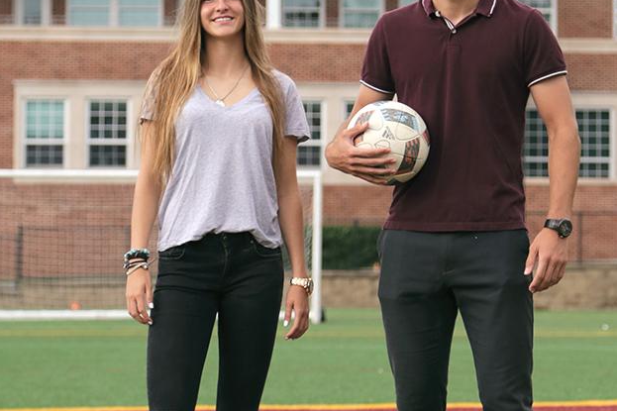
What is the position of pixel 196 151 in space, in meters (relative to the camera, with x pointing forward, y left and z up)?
(4.89, 0.41, 0.20)

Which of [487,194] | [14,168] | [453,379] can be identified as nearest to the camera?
[487,194]

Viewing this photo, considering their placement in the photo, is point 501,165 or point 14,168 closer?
point 501,165

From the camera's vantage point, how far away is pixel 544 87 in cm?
470

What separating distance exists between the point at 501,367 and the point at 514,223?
518 millimetres

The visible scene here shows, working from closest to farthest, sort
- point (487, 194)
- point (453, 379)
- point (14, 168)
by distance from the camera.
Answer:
point (487, 194)
point (453, 379)
point (14, 168)

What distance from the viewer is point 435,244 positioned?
467 cm

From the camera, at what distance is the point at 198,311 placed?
481cm

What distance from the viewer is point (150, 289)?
4.89m

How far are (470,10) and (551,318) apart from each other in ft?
58.8

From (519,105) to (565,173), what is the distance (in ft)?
1.01

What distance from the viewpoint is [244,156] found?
4897mm

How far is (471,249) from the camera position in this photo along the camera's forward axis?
183 inches

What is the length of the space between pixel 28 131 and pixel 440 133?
30.0 metres

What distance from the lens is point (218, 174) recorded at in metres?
4.86

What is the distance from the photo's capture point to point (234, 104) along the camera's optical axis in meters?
4.94

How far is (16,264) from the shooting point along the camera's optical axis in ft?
83.1

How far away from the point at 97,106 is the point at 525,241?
30090 millimetres

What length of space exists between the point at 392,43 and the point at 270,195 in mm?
739

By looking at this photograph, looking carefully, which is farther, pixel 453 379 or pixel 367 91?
pixel 453 379

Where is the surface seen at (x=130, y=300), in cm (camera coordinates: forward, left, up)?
(489, 66, -35)

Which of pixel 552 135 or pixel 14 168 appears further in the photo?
pixel 14 168

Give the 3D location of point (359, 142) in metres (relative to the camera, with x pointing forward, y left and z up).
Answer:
(4.78, -0.18, 0.23)
